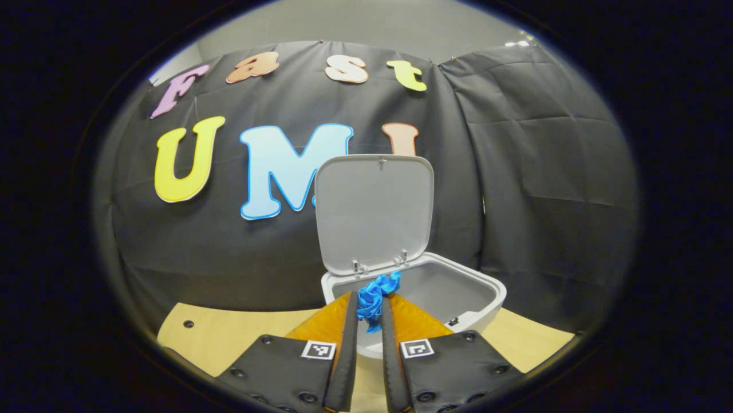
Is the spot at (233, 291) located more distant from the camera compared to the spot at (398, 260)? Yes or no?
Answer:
yes
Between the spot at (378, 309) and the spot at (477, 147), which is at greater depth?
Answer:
the spot at (477, 147)
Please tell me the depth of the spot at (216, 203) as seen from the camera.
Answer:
42.4 centimetres
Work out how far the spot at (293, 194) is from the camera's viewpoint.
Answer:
51.8 centimetres
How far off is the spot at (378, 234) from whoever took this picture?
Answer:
29.0 centimetres
